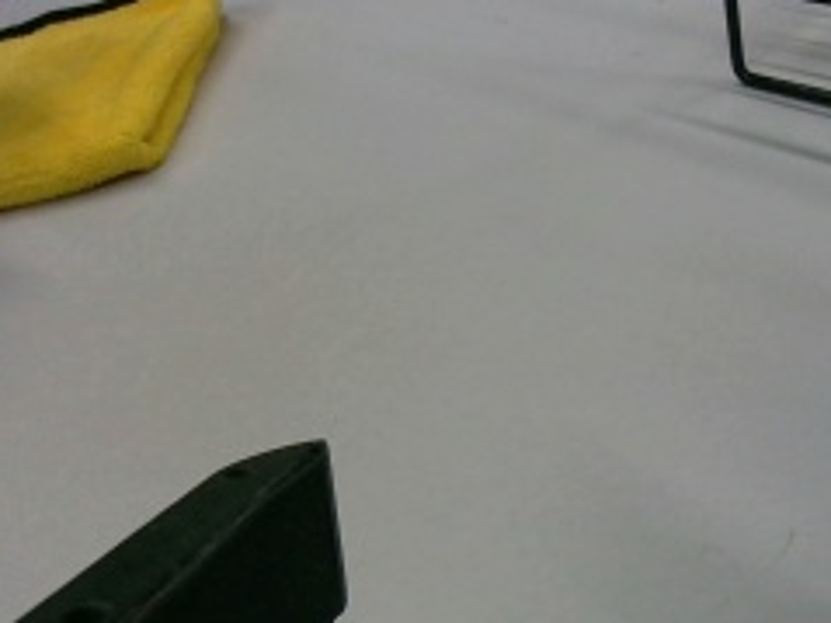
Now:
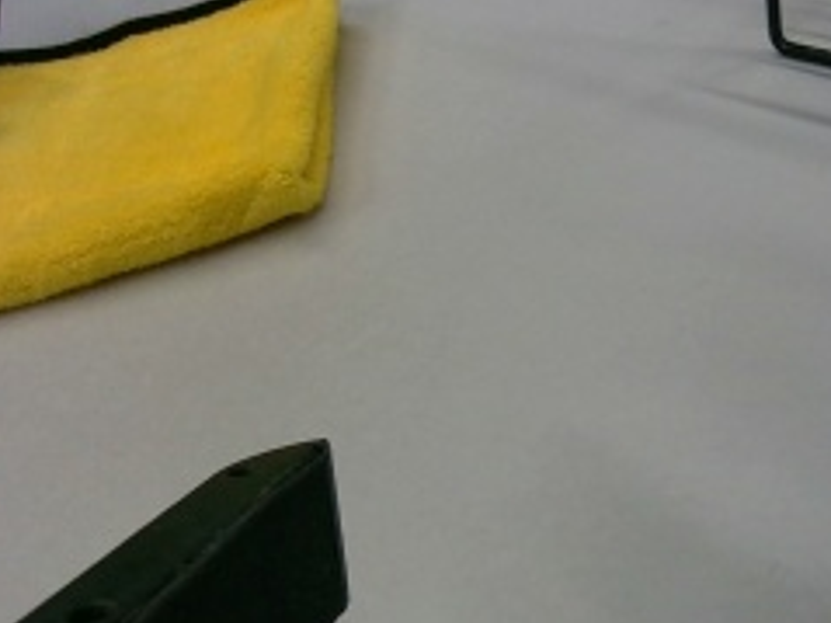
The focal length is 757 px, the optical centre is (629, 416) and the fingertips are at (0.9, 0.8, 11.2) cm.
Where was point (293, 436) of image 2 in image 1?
[289, 435]
